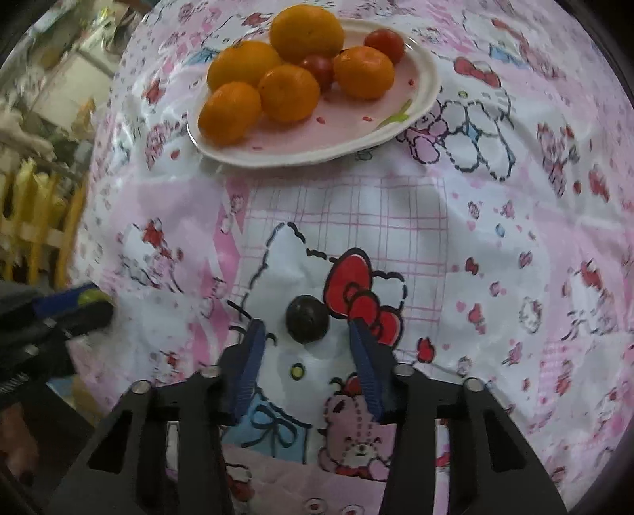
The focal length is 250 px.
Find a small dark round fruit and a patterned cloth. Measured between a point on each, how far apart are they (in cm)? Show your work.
Small dark round fruit: pixel (307, 315), depth ≈ 11.8 cm
Patterned cloth: pixel (478, 237), depth ≈ 10.3 cm
Gap in the image plane ≈ 9.7 cm
Depth gap = 11.8 − 10.3 = 1.5 cm
Straight-line distance = √(gap in the image plane² + depth gap²) = √(9.7² + 1.5²) = 9.8 cm
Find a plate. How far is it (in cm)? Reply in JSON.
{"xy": [342, 126], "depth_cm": 14.5}
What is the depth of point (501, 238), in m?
0.099
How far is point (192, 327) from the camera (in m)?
0.145
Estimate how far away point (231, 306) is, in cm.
14.1
